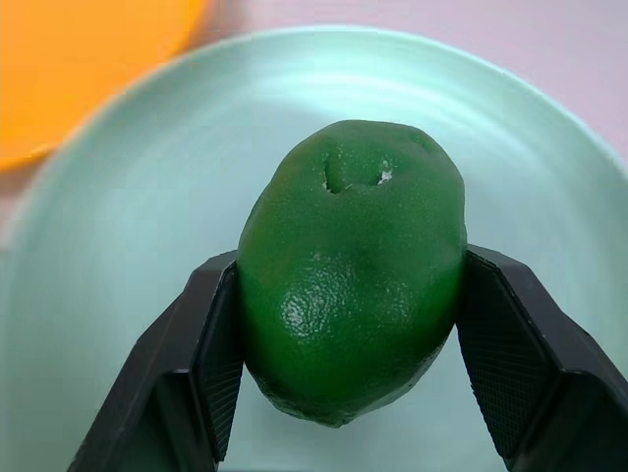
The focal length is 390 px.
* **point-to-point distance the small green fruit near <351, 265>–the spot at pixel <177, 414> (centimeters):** 3.7
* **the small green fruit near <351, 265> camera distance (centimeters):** 6.9
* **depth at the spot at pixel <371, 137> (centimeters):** 9.0
